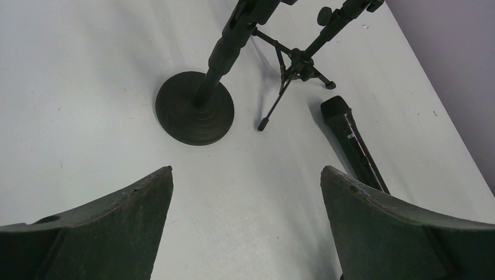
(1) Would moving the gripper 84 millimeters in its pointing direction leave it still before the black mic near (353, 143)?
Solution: yes
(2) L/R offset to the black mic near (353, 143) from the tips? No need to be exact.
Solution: right 7 inches
